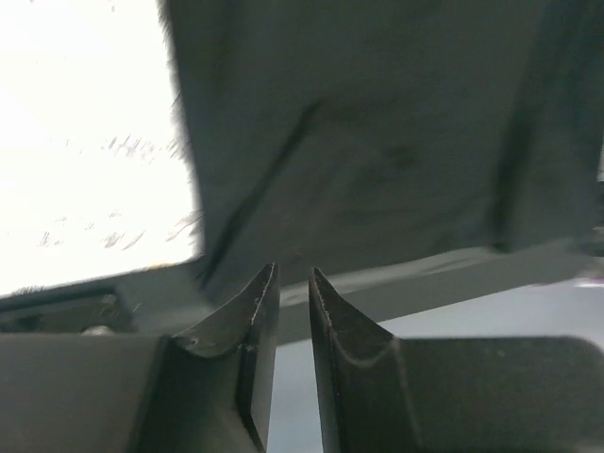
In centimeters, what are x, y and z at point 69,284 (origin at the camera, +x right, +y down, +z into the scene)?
(-13.8, 3.3, 22.4)

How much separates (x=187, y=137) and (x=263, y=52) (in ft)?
0.182

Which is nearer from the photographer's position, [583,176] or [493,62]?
[493,62]

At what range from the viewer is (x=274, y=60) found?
17.4 cm

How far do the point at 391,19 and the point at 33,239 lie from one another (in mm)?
217

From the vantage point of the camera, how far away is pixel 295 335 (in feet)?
1.069

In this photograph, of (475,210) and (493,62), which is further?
(475,210)

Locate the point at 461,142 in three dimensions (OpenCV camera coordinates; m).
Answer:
(0.108, -0.057, 0.237)

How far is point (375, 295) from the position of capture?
0.322 meters

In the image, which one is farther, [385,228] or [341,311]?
[385,228]

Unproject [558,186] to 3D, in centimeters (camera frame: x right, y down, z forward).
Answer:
(21.2, -3.5, 29.4)

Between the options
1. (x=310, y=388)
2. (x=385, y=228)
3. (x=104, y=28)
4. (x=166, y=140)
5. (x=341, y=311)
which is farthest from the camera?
(x=310, y=388)

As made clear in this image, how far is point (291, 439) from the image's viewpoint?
461 mm

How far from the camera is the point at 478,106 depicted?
223 mm

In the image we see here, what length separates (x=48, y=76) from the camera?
0.504 feet

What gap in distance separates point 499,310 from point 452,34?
32.6cm

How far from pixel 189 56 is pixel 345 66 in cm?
7.6

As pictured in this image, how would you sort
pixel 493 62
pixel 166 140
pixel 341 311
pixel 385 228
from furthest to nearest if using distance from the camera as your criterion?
pixel 385 228 → pixel 493 62 → pixel 166 140 → pixel 341 311

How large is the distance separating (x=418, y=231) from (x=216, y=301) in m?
0.161

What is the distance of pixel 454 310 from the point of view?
1.241ft

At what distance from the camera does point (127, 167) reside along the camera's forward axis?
0.188 metres

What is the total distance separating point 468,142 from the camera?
0.784ft

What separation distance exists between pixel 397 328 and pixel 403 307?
0.114 feet
